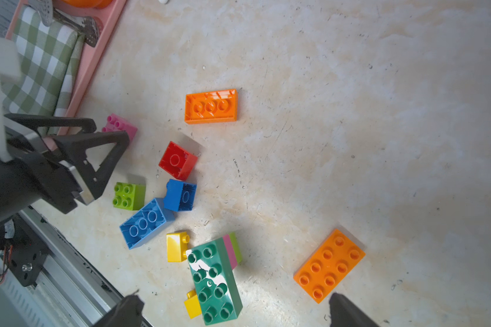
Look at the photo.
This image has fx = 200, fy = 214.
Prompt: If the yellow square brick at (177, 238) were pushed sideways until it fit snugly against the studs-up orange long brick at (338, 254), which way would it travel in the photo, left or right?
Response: Right.

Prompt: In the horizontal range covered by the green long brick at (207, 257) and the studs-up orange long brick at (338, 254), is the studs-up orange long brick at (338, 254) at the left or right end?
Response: Right.

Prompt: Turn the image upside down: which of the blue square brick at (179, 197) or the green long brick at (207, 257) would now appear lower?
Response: The blue square brick.

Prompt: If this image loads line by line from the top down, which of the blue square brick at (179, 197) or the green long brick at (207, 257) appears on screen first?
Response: The blue square brick.

